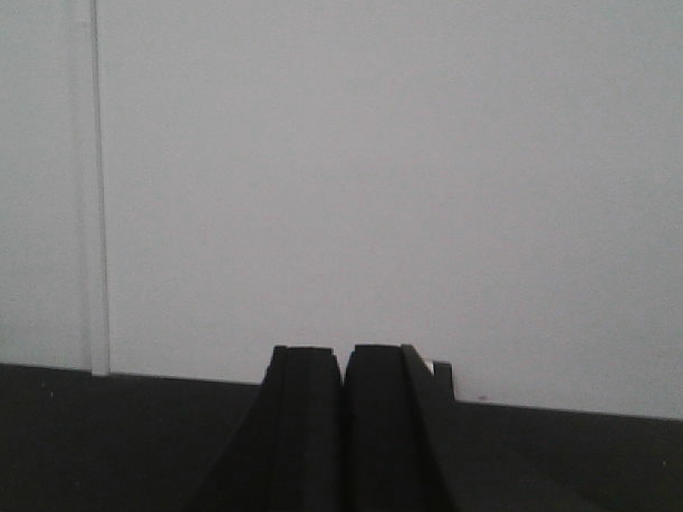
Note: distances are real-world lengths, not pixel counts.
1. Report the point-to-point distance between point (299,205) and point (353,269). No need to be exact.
13 cm
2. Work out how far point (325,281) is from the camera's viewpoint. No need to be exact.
87 cm
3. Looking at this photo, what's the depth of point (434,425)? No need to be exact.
9 cm
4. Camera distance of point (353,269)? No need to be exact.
87 cm
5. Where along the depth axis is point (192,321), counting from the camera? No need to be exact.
90 cm
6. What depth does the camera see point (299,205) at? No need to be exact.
85 cm
